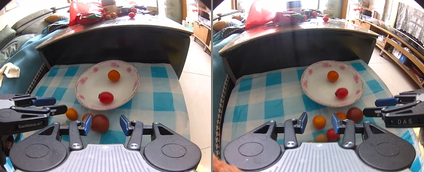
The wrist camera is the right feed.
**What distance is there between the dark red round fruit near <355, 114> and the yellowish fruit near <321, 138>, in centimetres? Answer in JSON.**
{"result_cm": 9.0}

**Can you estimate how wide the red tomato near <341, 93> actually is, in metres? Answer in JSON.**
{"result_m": 0.035}

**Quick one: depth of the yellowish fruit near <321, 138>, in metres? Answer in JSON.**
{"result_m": 0.185}

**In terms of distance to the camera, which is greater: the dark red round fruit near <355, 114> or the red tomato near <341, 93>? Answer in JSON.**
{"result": "red tomato"}

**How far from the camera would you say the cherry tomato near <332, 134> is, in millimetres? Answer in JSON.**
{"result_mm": 188}

